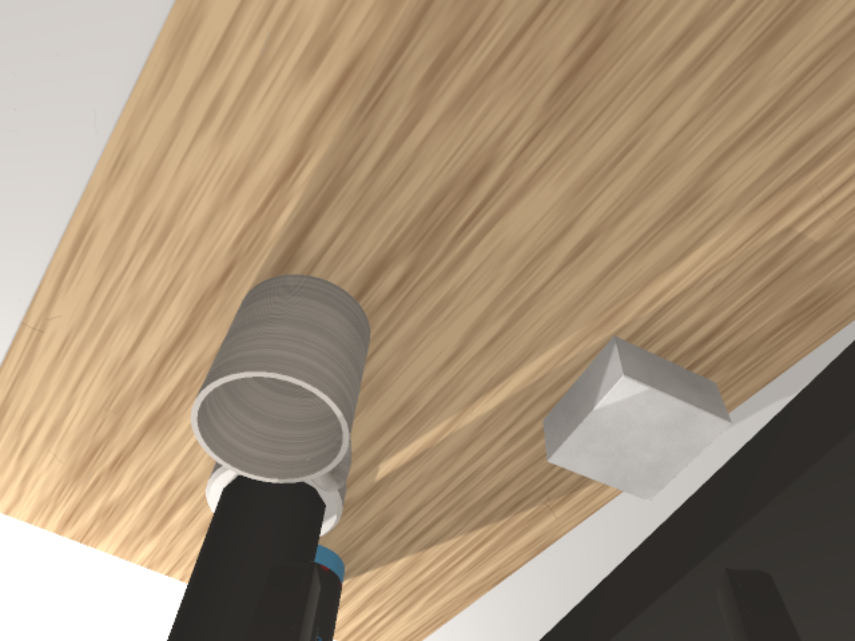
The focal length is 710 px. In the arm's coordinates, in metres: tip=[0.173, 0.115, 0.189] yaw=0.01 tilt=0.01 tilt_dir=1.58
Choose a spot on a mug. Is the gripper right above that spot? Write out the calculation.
Mug: at (281, 414)
Where the gripper would land: (496, 112)
Gap right in the image ≈ -0.116 m
Gap up in the image ≈ -0.164 m
Image right, in the arm's axes = (cos(yaw), sin(yaw)) = (cos(0.01), sin(0.01)) = (1.000, 0.010)
Image up, in the arm's axes = (-sin(yaw), cos(yaw)) = (-0.010, 1.000)
Move = gap right · image right + gap up · image up = -0.116 · (1.000, 0.010) + (-0.164) · (-0.010, 1.000) = (-0.114, -0.165) m
New position = tip + move = (0.173, 0.115) + (-0.114, -0.165) = (0.059, -0.050) m
Distance to move = √((-0.114)² + (-0.165)²) = 0.201 m
Lined up (within 0.02 m)? 0.201 ≥ 0.02, so no
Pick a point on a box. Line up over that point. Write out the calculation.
Box: at (633, 419)
Where the gripper would land: (496, 112)
Gap right in the image ≈ 0.083 m
Gap up in the image ≈ -0.163 m
Image right, in the arm's axes = (cos(yaw), sin(yaw)) = (cos(0.01), sin(0.01)) = (1.000, 0.010)
Image up, in the arm's axes = (-sin(yaw), cos(yaw)) = (-0.010, 1.000)
Move = gap right · image right + gap up · image up = 0.083 · (1.000, 0.010) + (-0.163) · (-0.010, 1.000) = (0.085, -0.162) m
New position = tip + move = (0.173, 0.115) + (0.085, -0.162) = (0.258, -0.047) m
Distance to move = √(0.085² + (-0.162)²) = 0.183 m
Lined up already (within 0.02 m)? 0.183 ≥ 0.02, so no
